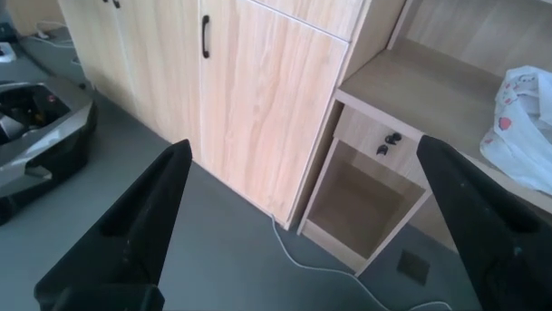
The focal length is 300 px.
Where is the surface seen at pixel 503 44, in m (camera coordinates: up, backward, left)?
(0.277, -0.758, -0.570)

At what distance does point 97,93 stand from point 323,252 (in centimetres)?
117.7

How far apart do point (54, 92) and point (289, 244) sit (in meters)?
0.967

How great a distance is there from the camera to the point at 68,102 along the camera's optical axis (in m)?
1.020

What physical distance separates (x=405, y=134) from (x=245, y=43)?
0.412 metres

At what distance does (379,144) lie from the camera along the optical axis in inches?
25.92

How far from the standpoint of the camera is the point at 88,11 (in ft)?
3.317

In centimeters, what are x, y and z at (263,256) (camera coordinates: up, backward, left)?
(-33.4, -98.4, 4.3)

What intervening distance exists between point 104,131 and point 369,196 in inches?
42.05

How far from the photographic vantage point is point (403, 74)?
725 millimetres

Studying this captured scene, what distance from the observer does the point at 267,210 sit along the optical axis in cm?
102.0

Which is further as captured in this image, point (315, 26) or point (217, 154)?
point (217, 154)

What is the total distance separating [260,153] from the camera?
88.1cm

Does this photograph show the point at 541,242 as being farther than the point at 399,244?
No

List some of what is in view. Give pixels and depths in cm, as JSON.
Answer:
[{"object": "open niche", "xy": [362, 205], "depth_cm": 105.1}, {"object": "cabinet", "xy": [276, 92], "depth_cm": 73.0}, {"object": "floor", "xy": [212, 255], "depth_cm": 96.2}]

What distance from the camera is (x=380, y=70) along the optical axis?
2.365 feet

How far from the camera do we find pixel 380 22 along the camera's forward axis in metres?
0.638

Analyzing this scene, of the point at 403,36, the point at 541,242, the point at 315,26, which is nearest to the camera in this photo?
the point at 541,242
